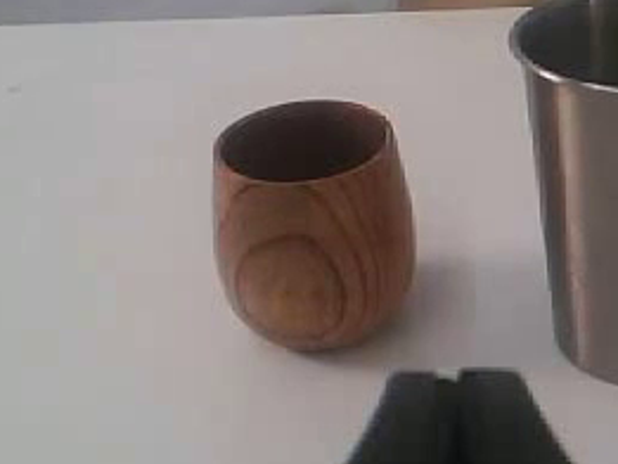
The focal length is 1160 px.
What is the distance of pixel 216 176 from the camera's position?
1.378 ft

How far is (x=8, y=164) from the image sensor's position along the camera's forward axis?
59.5 cm

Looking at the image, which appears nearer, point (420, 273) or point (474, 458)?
point (474, 458)

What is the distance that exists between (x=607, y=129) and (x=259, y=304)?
0.145 metres

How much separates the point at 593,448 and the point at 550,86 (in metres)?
0.124

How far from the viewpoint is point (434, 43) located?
68.0 cm

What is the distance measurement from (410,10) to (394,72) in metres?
0.090

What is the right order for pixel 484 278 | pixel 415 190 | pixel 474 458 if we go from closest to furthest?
1. pixel 474 458
2. pixel 484 278
3. pixel 415 190

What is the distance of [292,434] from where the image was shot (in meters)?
0.409

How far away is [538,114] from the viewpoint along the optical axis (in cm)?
36.8

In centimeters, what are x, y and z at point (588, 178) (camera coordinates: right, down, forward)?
(8.8, -1.7, 36.3)

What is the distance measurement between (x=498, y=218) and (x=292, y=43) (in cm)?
23.4

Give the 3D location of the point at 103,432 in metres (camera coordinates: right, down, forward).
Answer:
(-0.070, 0.068, 0.420)

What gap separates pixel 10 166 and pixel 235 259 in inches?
8.41

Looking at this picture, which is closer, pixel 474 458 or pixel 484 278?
pixel 474 458

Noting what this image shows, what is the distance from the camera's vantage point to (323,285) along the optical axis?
411mm

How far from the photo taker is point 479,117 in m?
0.596

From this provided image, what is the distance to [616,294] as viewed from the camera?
38.8 centimetres

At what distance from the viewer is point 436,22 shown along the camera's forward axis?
708 millimetres

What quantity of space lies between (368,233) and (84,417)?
119mm

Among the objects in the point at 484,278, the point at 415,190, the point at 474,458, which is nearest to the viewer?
the point at 474,458

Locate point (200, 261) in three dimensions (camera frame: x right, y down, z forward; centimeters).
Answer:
(-4.6, 1.2, 50.5)
